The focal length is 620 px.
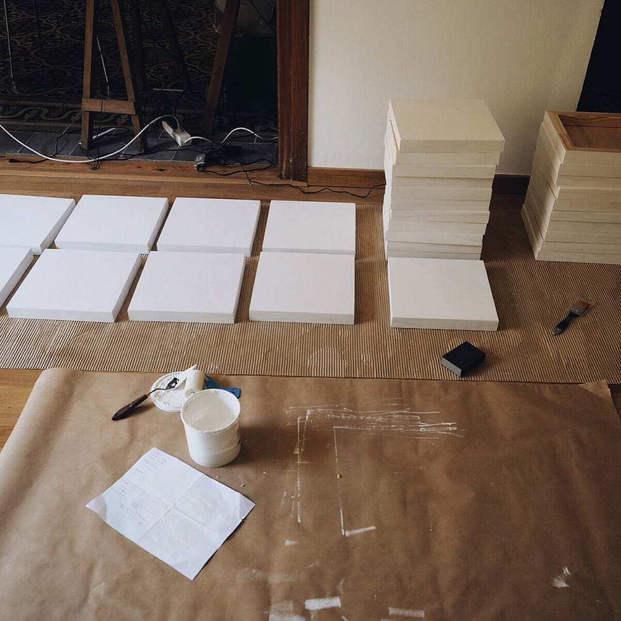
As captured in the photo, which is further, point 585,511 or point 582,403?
point 582,403

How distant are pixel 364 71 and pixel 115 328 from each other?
1333mm

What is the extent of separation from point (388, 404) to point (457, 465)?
22 centimetres

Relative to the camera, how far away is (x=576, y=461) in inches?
50.9

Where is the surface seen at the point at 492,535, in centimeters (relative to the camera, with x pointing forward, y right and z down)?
(114, 34, 42)

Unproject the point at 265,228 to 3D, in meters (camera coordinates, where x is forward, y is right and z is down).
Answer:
(2.18, -0.16, -0.29)

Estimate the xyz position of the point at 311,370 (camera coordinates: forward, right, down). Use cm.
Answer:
(160, 0, 16)

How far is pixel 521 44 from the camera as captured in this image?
7.27ft

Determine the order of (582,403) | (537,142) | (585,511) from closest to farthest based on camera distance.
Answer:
1. (585,511)
2. (582,403)
3. (537,142)

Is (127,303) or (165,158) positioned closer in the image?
(127,303)

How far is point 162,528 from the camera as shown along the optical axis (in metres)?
1.13

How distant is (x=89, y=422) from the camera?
4.45 ft

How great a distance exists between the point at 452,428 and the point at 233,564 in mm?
563

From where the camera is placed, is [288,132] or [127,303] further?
[288,132]

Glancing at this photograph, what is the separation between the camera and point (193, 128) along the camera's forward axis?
302cm

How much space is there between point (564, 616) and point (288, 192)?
1.82 metres

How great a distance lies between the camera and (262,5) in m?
2.92

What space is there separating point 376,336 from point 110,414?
745mm

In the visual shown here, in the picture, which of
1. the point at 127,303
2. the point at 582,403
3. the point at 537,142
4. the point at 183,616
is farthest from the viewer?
the point at 537,142

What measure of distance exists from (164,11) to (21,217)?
1386 mm

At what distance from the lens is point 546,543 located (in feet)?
3.71

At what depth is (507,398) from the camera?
4.78 ft

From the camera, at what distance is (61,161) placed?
8.63 ft
